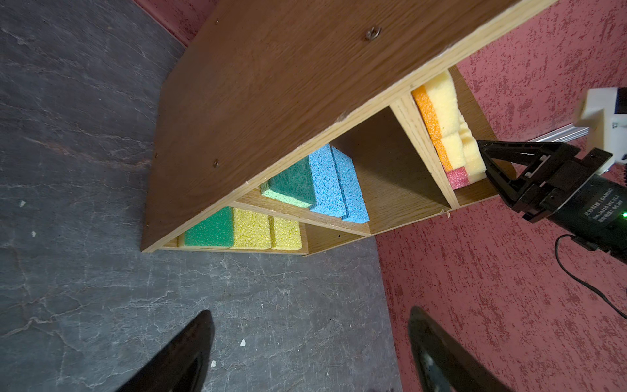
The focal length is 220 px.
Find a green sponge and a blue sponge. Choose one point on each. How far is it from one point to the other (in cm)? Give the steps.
Green sponge: at (288, 187), depth ≈ 23.2 cm
Blue sponge: at (349, 184), depth ≈ 38.0 cm
Difference across the image ≈ 9.0 cm
Depth difference = 38.0 − 23.2 = 14.8 cm
Straight-line distance = √(difference across the image² + depth difference²) = √(9.0² + 14.8²) = 17.3 cm
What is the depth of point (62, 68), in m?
0.273
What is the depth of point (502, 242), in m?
0.705
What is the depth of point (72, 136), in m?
0.257
